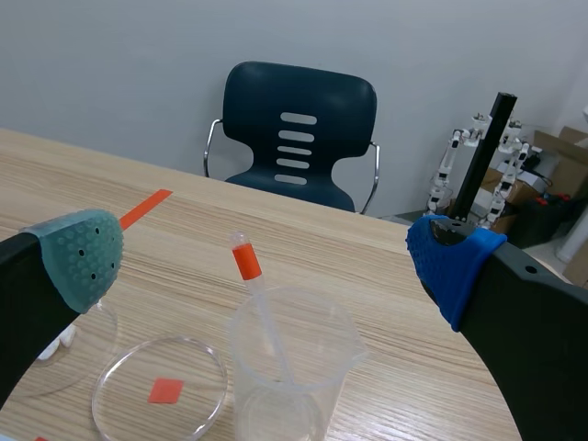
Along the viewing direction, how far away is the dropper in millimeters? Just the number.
220

